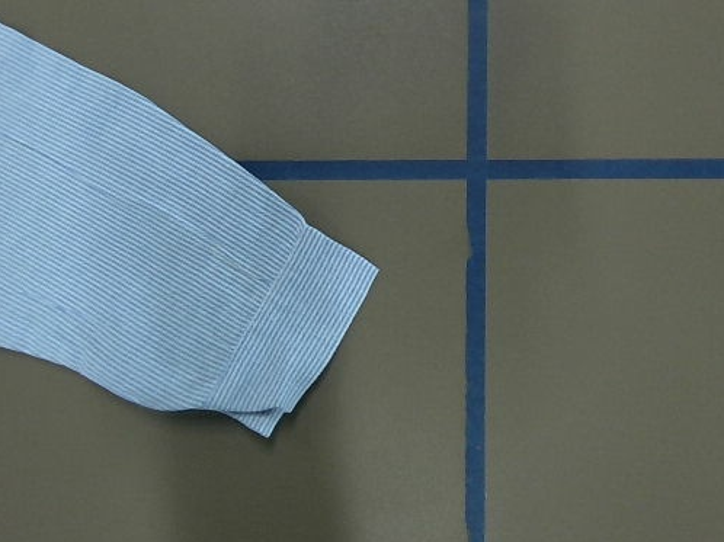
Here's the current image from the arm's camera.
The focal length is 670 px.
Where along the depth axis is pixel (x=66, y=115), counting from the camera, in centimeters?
Approx. 34.9 cm
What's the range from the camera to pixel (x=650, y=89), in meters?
Approx. 0.338 m
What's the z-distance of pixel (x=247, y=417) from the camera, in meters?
Approx. 0.338 m
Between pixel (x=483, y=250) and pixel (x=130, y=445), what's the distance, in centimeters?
Approx. 20.9 cm
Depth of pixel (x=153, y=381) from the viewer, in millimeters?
Approx. 337 mm
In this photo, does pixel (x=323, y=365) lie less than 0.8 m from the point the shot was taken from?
Yes
